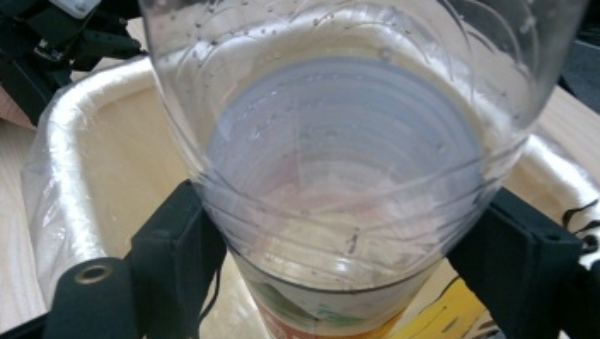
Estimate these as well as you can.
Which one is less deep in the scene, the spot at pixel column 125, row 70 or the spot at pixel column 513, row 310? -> the spot at pixel column 513, row 310
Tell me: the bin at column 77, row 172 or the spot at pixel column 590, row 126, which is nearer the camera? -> the bin at column 77, row 172
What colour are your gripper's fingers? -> Your gripper's fingers are black.
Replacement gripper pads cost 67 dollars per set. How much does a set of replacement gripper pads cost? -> 67 dollars
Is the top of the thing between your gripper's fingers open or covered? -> Open at the top
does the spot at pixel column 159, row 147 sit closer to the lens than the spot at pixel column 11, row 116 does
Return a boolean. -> true
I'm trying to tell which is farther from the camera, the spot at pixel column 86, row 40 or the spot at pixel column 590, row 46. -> the spot at pixel column 590, row 46
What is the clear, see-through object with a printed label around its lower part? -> A cut-open plastic bottle
